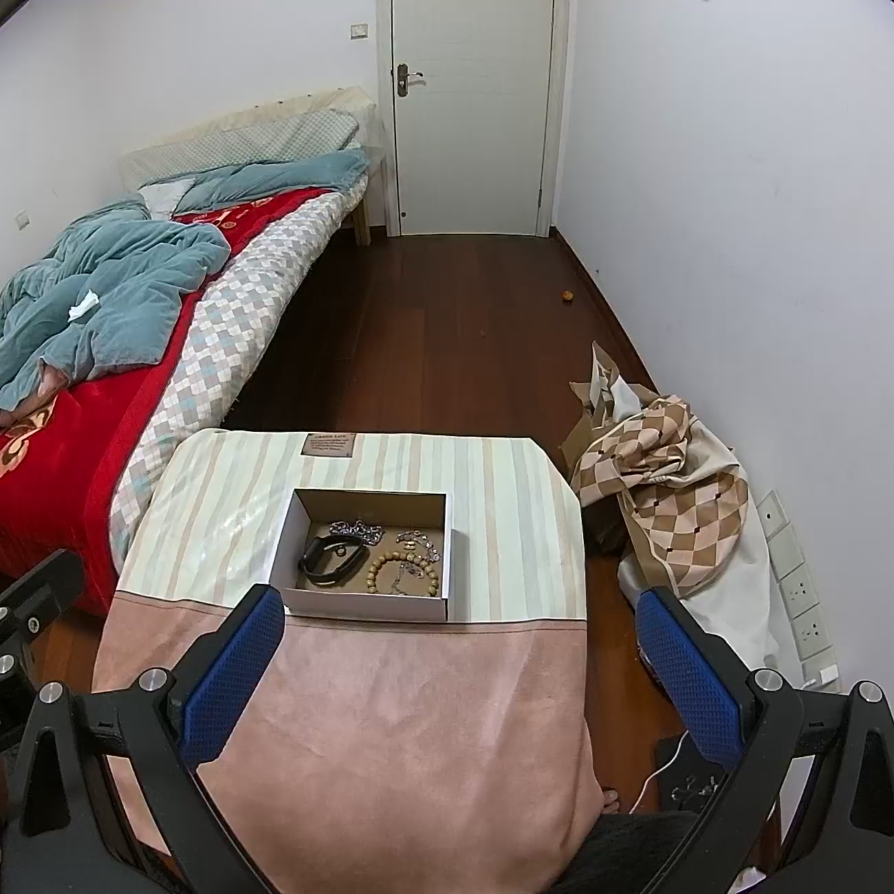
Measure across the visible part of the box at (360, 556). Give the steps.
Real span ~ 14.0 cm
Opposite edges: (359, 620), (363, 491)
Span in the image = sqrt((363 - 359)**2 + (620 - 491)**2) = 129 px
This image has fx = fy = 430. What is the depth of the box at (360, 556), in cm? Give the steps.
Distance from the camera = focal length * real span / span in the image = 430 * 14.0 / 129 = 46.7 cm
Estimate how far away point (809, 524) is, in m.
0.596
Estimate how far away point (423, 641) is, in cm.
41.8
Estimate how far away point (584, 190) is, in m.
1.593
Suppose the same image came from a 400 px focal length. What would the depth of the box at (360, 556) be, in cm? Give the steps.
Distance from the camera = focal length * real span / span in the image = 400 * 14.0 / 129 = 43.4 cm
